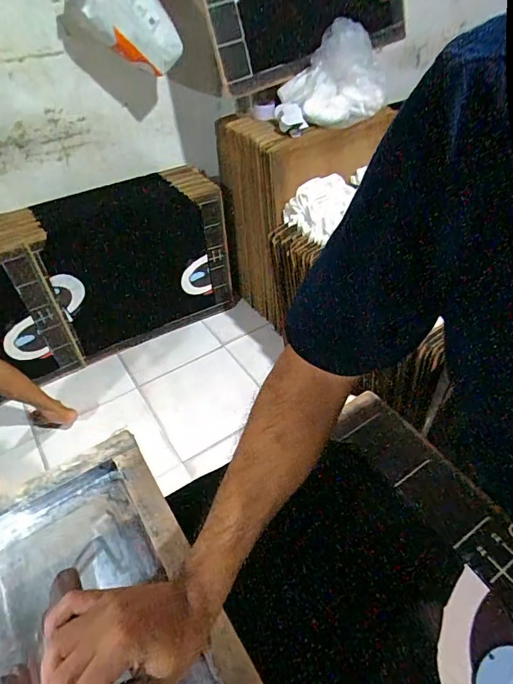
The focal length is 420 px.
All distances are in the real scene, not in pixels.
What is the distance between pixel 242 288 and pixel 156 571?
156.0 centimetres

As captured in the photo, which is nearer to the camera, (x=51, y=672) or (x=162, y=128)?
(x=51, y=672)

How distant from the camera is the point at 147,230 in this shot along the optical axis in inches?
64.22

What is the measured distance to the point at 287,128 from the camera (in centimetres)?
143.7

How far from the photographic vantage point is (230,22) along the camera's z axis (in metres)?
1.37

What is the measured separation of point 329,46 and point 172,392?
1.34m

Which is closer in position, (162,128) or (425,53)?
(162,128)

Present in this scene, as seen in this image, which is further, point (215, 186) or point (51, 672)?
point (215, 186)

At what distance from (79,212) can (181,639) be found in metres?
1.56

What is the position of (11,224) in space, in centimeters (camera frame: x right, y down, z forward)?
(-85.5, -41.2, 147.3)

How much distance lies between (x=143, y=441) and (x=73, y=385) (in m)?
0.45

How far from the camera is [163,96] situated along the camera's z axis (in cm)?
151.7

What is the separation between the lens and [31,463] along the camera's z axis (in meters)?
1.48

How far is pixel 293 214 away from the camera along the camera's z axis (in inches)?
58.54

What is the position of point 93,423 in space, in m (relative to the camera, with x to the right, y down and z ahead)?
(-0.610, 0.304, 1.579)

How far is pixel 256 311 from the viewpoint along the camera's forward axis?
78.94 inches

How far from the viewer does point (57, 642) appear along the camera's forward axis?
33.1 centimetres

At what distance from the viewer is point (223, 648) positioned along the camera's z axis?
452 mm

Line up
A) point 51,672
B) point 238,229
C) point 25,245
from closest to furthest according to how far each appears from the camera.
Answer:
point 51,672 → point 25,245 → point 238,229

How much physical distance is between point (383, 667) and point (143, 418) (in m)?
1.26

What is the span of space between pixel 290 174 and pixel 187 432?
1.01m

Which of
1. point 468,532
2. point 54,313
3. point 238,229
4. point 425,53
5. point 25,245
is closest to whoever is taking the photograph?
point 468,532

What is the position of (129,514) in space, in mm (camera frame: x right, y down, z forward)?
(-179, 243, 593)
